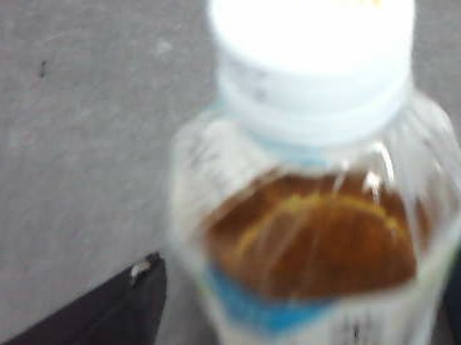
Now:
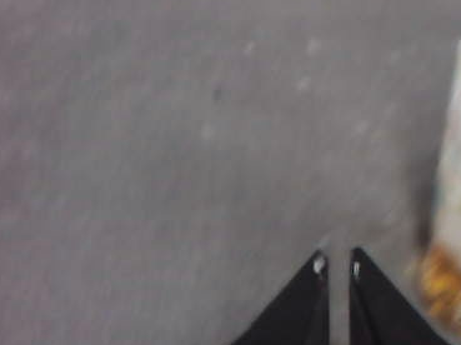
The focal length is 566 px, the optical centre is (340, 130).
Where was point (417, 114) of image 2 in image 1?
hidden
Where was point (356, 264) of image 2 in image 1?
on the gripper
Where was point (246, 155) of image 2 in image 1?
[62, 172]
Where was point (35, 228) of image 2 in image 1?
out of view
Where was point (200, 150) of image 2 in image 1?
[1, 166]
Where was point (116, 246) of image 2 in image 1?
out of view
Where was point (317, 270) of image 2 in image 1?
on the gripper
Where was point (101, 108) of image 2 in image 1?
out of view
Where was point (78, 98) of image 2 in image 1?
out of view
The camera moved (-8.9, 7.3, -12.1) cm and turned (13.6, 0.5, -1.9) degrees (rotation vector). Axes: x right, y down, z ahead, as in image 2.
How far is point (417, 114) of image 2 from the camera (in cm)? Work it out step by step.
Same point in image 1: hidden, so can't triangulate
Depth ≈ 47.9 cm
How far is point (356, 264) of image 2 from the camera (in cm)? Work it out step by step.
Same point in image 1: it moves with the camera, so can't triangulate
Depth ≈ 11.5 cm
